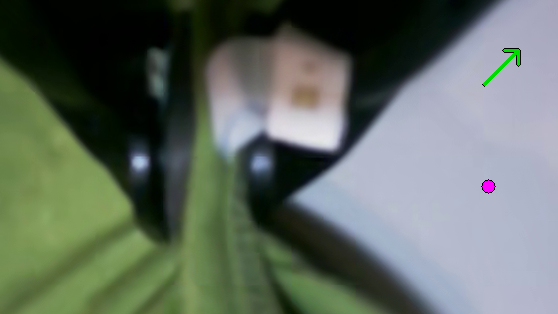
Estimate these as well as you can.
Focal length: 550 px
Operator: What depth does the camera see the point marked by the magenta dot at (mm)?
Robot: 94
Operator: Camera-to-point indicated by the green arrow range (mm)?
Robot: 96
